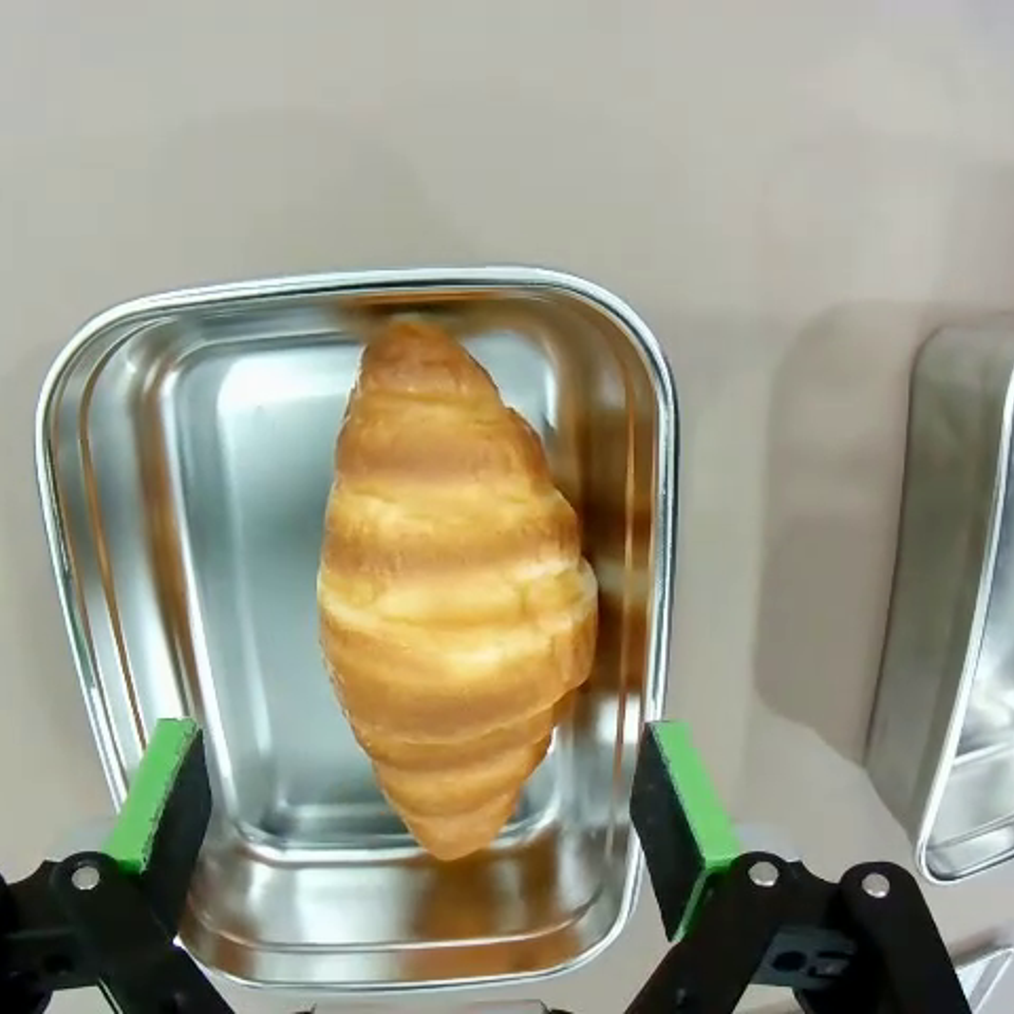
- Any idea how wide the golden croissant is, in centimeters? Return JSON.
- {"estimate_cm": 6.5}
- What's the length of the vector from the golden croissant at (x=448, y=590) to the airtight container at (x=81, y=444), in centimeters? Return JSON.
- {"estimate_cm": 8.4}
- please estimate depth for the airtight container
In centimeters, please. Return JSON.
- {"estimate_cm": 14.9}
